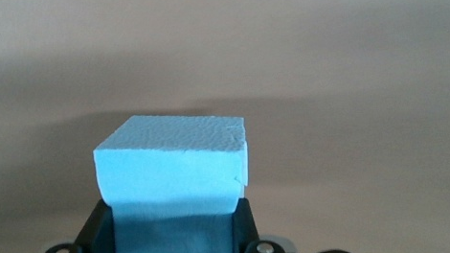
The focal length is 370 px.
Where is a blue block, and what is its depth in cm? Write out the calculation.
Location: (172, 172)
Edge pixels: (110, 205), (234, 207)
Size in the image = √((234 − 110)² + (207 − 205)²) = 124 px
Actual size ≈ 4.7 cm
Depth = focal length × actual size ÷ size in the image = 370 × 4.7 ÷ 124 = 14.0 cm
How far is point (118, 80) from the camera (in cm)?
24.7
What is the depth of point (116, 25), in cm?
24.0
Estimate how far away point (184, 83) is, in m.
0.248
